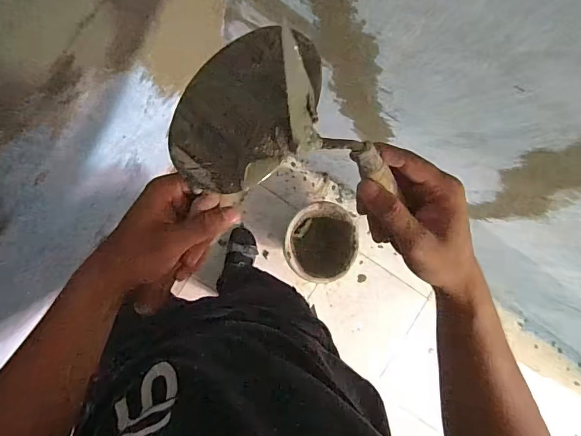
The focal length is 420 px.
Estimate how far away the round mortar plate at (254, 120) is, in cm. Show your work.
Edges: (244, 34), (244, 191)
Real span ~ 13.8 cm
Span in the image = 191 - 34 = 157 px
Depth = focal length * real span / span in the image = 420 * 13.8 / 157 = 36.9 cm
